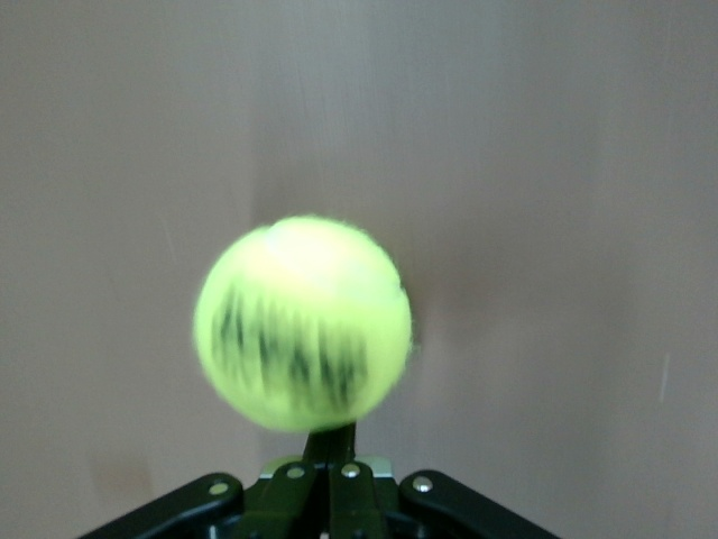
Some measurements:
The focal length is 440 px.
### Hey, which is nearer the camera, pixel [246, 320] or pixel [550, 458]? Reply in plain English.
It looks like pixel [246, 320] is nearer.

### Find the distance between pixel [460, 32] and the camera. Reply in plain English.
Somewhere near 15.4 centimetres.

### How far is pixel [617, 313] from where the picture was taken? Reply in plain English.
16.4 centimetres from the camera.

### Compute the depth of pixel [498, 438] in camera coordinates. Reply in plain English.
Roughly 17.7 centimetres.

### What's the distance to pixel [232, 21] from the camera position? Reply in plain English.
Depth: 16.1 centimetres.

### Need depth of pixel [473, 265] from the camera. Reply in plain English.
About 16.7 centimetres.

